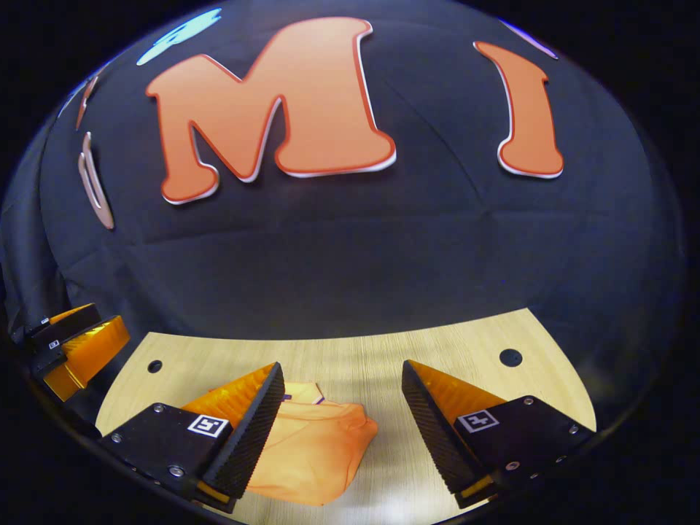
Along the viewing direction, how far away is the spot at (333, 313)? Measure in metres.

Roughly 0.46 m.

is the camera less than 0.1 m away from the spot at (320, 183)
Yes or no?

No.

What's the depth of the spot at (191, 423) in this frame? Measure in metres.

Roughly 0.05 m.

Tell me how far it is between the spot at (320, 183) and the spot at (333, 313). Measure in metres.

Roughly 0.29 m.

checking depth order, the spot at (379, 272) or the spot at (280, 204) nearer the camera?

The spot at (280, 204).

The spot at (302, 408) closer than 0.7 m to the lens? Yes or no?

Yes.

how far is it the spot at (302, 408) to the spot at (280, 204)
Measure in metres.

Roughly 0.38 m.

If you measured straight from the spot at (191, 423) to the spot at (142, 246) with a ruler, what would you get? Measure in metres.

Roughly 0.49 m.

